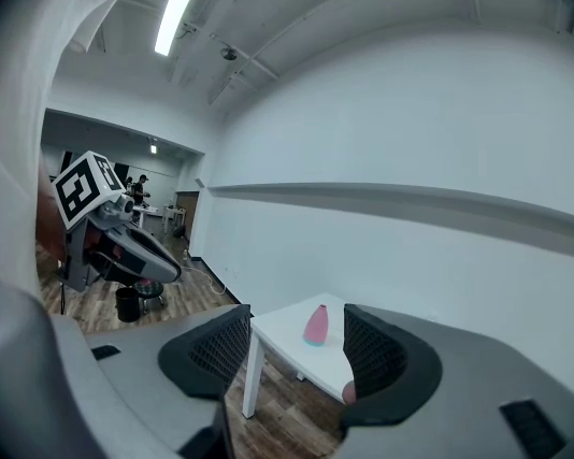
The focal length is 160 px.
Looking through the camera, pixel [313, 285] is about 119.3 cm away.
Looking through the camera, pixel [180, 220] is about 492.0 cm away.
Looking through the camera, pixel [413, 283] is about 71.9 cm away.
Looking through the camera, pixel [283, 229] is about 152.6 cm away.
Looking through the camera, pixel [393, 223] is about 84.5 cm away.
Looking through the camera, pixel [303, 371] is about 40.8 cm away.
A string stretched from pixel [303, 371] to pixel [393, 223] would measure 86.7 cm.
